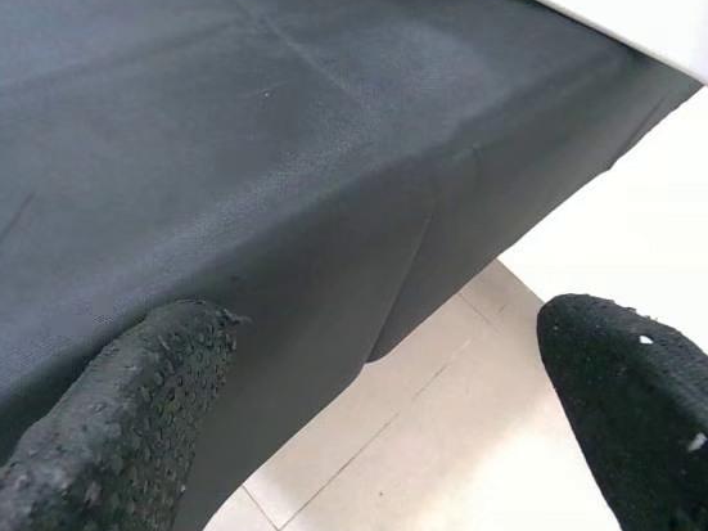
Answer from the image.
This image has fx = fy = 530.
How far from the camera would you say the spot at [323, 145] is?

~6.7 inches

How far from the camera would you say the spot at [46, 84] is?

~6.0 inches

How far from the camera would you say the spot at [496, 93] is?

~8.4 inches

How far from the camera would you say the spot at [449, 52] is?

~8.8 inches

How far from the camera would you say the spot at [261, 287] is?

~5.6 inches

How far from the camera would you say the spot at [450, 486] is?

~31.5 inches

